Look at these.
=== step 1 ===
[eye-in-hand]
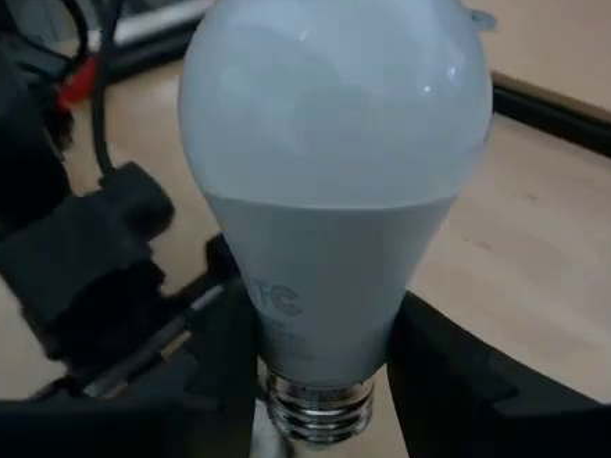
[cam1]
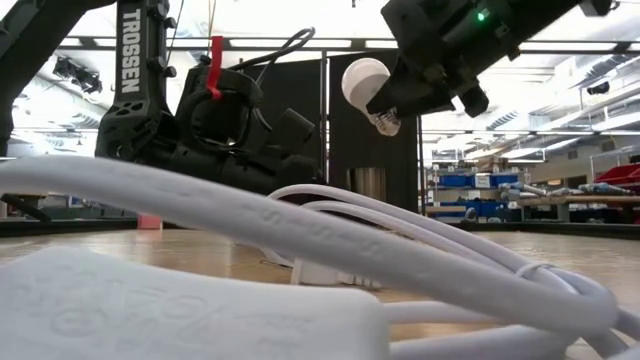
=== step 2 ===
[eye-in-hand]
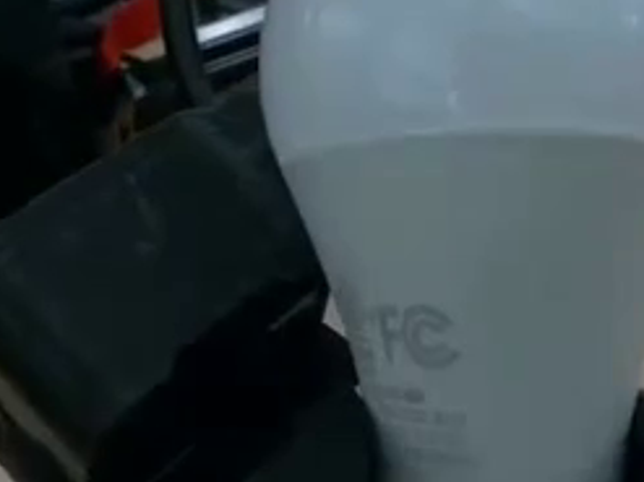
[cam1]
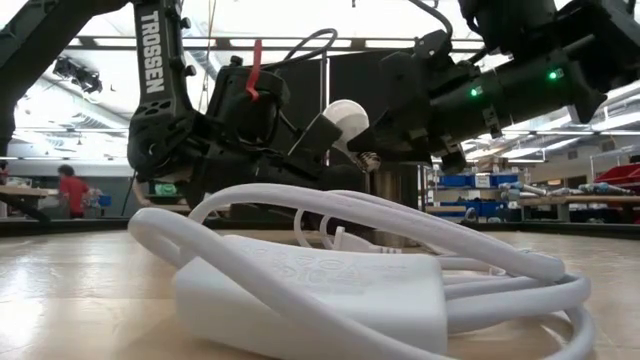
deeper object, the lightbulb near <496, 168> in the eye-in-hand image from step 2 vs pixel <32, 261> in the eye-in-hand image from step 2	Pixel <32, 261> in the eye-in-hand image from step 2
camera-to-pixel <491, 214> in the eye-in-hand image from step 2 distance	8 cm
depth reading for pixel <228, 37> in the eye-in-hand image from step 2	59 cm
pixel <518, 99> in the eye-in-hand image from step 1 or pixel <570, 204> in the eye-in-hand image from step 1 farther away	Pixel <518, 99> in the eye-in-hand image from step 1
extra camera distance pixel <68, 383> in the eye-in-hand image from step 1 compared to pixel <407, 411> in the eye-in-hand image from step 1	11 cm
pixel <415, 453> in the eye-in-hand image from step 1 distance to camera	9 cm
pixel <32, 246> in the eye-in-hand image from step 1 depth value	16 cm
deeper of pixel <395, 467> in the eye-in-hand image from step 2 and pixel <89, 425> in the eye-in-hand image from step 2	Pixel <89, 425> in the eye-in-hand image from step 2
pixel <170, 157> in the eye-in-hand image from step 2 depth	13 cm
